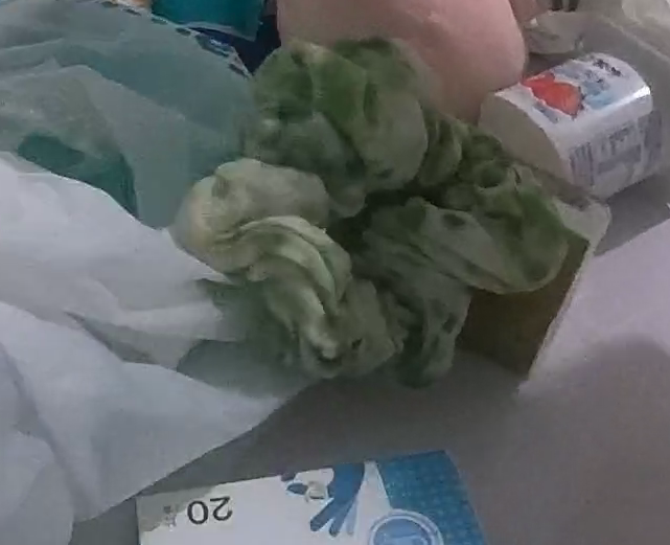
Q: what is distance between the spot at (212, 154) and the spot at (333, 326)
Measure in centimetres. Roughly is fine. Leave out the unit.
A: 5
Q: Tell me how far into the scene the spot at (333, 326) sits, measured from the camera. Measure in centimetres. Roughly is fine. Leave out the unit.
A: 18
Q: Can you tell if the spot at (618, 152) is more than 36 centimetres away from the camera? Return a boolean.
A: False
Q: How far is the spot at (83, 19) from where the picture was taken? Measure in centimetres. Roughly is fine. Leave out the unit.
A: 19
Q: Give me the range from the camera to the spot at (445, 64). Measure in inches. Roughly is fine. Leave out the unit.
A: 11
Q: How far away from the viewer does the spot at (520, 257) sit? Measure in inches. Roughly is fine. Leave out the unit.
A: 8
